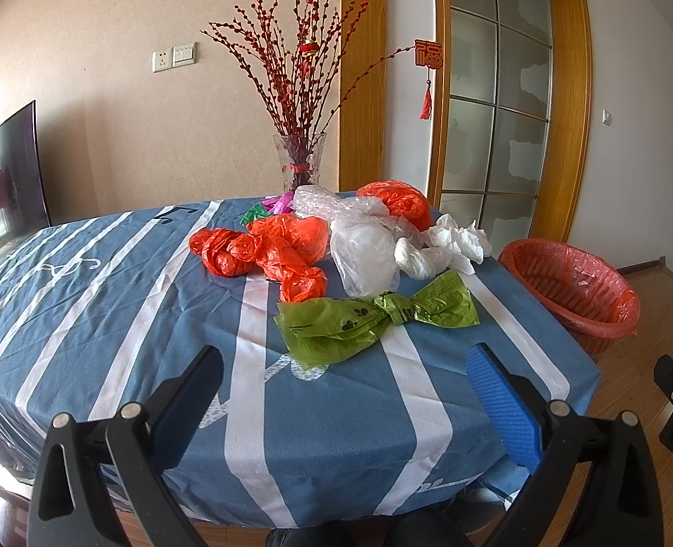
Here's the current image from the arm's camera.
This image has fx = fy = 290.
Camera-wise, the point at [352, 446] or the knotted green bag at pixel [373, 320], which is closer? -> The point at [352, 446] is closest.
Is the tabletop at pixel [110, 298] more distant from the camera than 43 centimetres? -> No
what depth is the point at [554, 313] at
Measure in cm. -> 30.3 centimetres.
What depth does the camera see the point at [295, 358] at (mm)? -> It's about 239 millimetres away.
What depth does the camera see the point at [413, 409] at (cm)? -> Roughly 19.5 centimetres from the viewpoint.
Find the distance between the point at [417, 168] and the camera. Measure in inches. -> Somewhere near 41.5 inches.
